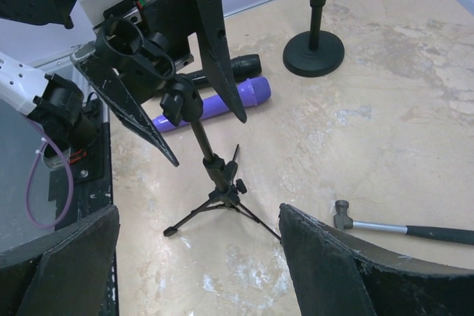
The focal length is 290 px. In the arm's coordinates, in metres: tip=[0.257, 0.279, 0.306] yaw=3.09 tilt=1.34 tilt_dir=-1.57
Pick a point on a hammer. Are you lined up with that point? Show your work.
Hammer: at (460, 236)
Where the gripper would land if lowered vertically: (250, 282)
Error right in the image ~ 0.261 m
Error up in the image ~ 0.040 m
Image right, in the arm's axes = (cos(yaw), sin(yaw)) = (cos(3.09), sin(3.09)) = (-0.999, 0.052)
Image up, in the arm's axes = (-sin(yaw), cos(yaw)) = (-0.052, -0.999)
Move = error right * image right + error up * image up = 0.261 * (-0.999, 0.052) + 0.040 * (-0.052, -0.999) = (-0.263, -0.026) m
Target = tip + move = (0.257, 0.279) + (-0.263, -0.026) = (-0.006, 0.253) m
Length of the move = sqrt((-0.263)**2 + (-0.026)**2) = 0.264 m
Lined up (within 0.02 m)? 0.264 >= 0.02, so no
